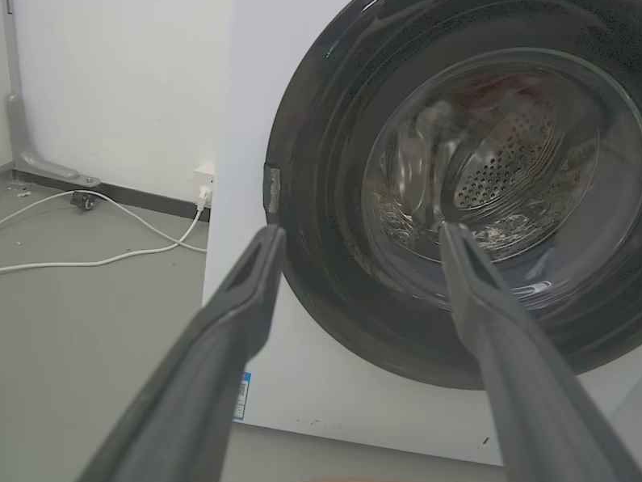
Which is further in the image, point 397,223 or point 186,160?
point 186,160

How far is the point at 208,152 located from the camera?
3.687 ft

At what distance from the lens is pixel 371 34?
33.1 centimetres

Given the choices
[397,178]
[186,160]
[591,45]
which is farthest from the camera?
[186,160]

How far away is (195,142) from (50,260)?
44.1cm

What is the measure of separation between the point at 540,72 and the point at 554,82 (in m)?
0.019

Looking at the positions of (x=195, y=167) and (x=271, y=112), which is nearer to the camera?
(x=271, y=112)

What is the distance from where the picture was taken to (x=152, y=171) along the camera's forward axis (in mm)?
1194

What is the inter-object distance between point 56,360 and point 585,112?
90.2cm

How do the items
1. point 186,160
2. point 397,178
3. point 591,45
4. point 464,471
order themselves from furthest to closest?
point 186,160
point 464,471
point 397,178
point 591,45

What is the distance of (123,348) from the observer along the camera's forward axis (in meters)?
0.807

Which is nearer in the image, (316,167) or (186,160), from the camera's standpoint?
(316,167)

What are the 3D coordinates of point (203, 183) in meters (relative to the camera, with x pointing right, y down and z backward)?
(-0.331, -0.170, -1.180)

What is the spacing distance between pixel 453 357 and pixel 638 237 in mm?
257

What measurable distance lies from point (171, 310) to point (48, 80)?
2.298ft

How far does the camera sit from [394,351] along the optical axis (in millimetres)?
498

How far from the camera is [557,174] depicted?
0.424m

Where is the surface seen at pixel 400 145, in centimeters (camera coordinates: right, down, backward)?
(8.9, -10.6, -42.4)

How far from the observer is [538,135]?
40.1cm

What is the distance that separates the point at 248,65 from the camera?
14.83 inches

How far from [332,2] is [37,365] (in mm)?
774

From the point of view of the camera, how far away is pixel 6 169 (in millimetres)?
1160

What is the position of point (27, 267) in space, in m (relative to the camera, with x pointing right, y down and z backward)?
(-0.649, 0.056, -0.954)
